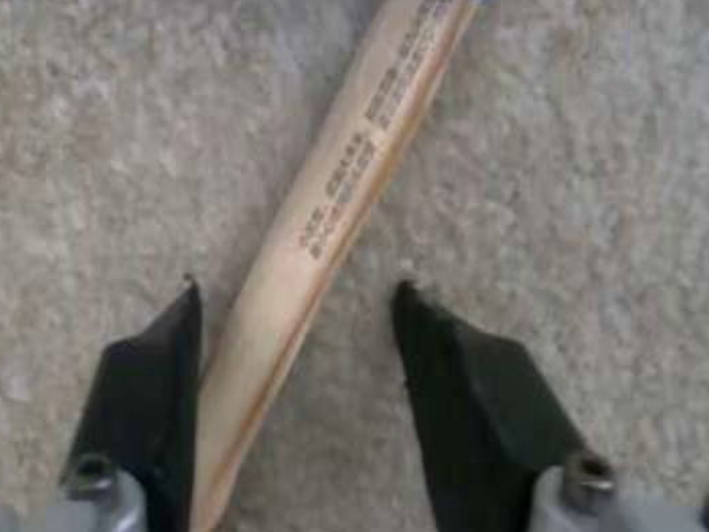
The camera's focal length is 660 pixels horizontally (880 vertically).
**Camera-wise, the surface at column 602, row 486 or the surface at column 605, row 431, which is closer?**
The surface at column 602, row 486.

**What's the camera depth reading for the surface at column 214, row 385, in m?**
0.140 metres.

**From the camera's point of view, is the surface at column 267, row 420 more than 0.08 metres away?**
Yes.

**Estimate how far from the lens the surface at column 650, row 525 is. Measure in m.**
0.078 metres.

